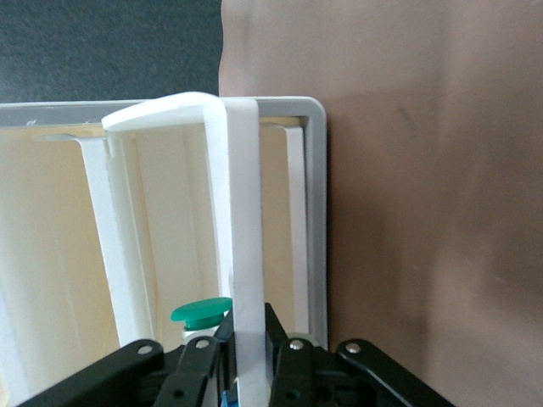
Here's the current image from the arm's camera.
Using depth, how far is the spot at pixel (346, 228) from the spot at pixel (251, 256)? 12.2cm
From the camera's point of view, is the spot at pixel (275, 25) or the spot at pixel (498, 145) farther away? The spot at pixel (275, 25)
camera-to-spot at pixel (174, 140) minus camera-to-spot at pixel (504, 227)? 13.2cm
Report the depth value at the spot at pixel (346, 228). 23.3cm
Could you work out the distance between the spot at pixel (498, 145) and the spot at pixel (504, 227)? 3.1cm
